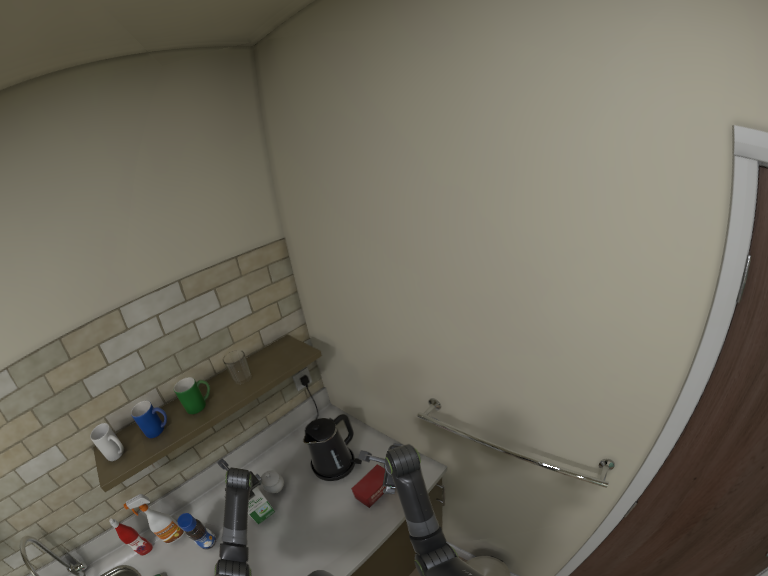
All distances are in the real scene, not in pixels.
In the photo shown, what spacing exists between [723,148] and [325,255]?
1097mm

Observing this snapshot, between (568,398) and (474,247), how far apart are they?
0.435m

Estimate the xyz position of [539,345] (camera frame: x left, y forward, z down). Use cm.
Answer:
(-35.6, 68.8, 13.2)

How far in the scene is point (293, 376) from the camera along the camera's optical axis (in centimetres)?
134.2

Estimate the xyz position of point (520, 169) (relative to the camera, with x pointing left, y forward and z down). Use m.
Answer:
(-0.264, 0.571, -0.229)

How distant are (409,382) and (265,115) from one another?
1062 mm

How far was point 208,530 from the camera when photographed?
0.829 meters

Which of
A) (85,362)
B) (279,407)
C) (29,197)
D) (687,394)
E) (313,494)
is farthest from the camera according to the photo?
(279,407)

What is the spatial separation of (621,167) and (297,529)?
1.357 m

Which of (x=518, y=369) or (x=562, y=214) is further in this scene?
(x=518, y=369)

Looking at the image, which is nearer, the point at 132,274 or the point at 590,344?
the point at 590,344

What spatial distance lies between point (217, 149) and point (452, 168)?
0.785 meters

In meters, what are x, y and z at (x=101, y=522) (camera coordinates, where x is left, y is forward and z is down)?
(1.069, 0.677, 0.888)

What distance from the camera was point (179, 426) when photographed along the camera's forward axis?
0.820 meters

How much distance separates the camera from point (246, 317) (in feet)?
3.743

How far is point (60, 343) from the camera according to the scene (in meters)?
0.623

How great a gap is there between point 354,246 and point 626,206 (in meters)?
0.729

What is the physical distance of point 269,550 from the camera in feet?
2.693

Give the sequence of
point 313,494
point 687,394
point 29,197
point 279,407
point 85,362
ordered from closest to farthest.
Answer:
point 687,394, point 29,197, point 85,362, point 313,494, point 279,407

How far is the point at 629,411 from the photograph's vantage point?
1.878 ft

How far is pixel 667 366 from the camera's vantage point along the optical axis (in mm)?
485

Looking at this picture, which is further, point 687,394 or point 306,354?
point 306,354

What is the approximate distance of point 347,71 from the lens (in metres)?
0.726
